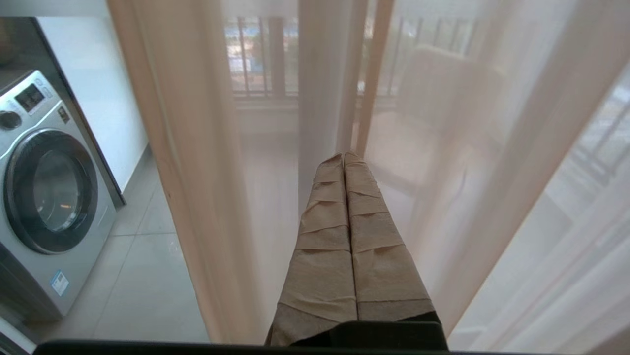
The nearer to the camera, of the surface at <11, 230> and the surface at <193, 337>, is the surface at <11, 230>.
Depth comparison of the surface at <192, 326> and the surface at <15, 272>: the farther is the surface at <192, 326>.
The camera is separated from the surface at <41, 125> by 111.0 centimetres.
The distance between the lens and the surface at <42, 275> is 110.8 centimetres.
